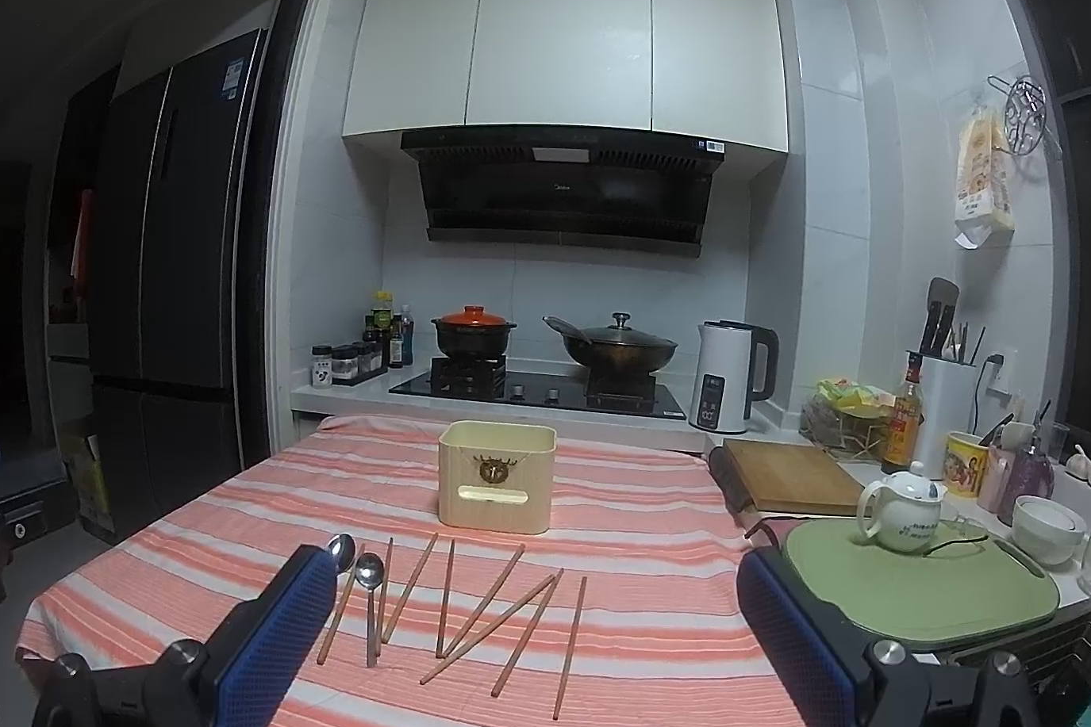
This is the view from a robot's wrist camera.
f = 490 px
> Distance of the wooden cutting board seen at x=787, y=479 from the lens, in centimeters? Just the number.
71
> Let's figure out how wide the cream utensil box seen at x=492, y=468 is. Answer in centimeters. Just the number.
16
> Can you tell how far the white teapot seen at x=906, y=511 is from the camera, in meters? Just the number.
0.45
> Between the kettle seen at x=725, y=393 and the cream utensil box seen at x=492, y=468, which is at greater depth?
kettle
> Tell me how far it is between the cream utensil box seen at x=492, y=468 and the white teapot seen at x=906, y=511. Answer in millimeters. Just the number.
550
